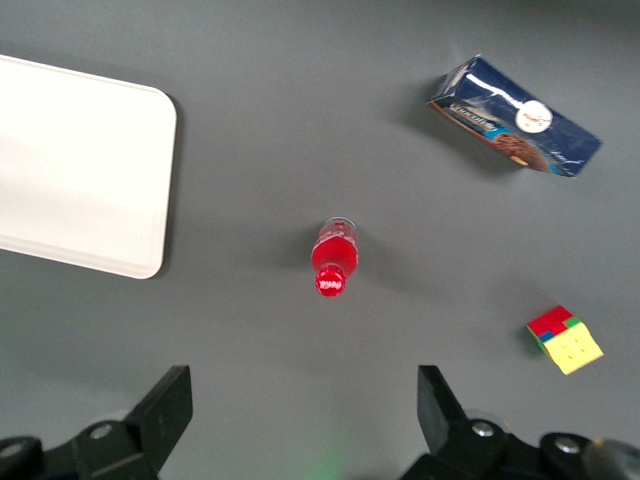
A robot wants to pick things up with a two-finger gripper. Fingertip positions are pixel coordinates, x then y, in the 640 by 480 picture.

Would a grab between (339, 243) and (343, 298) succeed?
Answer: Yes

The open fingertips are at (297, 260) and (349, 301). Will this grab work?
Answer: Yes

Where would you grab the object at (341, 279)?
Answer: [[306, 269], [356, 275]]

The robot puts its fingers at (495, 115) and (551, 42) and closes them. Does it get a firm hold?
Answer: No

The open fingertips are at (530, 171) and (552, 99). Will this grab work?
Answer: Yes

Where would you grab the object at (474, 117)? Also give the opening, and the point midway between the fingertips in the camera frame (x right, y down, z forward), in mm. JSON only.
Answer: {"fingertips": [[516, 168], [559, 95]], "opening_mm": 83, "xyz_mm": [224, -114, 403]}

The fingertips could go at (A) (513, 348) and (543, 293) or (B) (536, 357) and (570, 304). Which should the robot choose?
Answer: B

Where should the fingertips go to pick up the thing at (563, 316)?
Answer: [[545, 362], [578, 310]]

